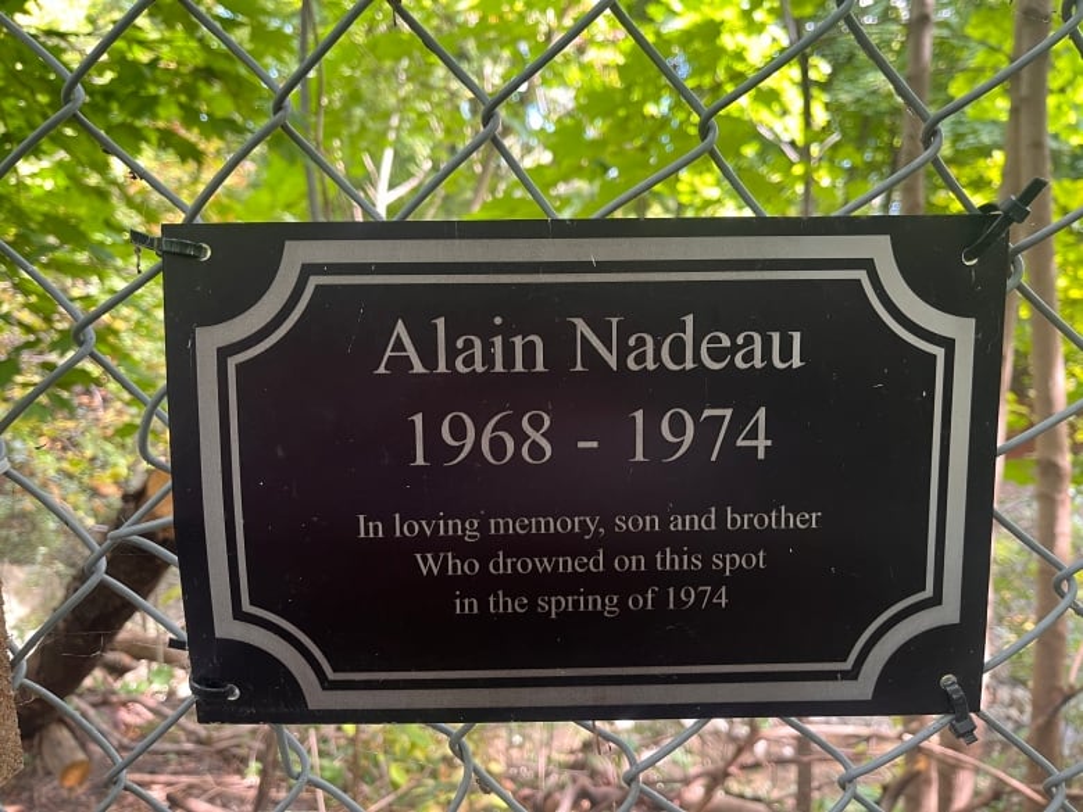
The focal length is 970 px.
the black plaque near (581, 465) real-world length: 26 cm
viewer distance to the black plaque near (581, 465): 31 cm
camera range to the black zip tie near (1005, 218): 30 cm
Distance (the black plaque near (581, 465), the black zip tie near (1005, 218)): 15 cm
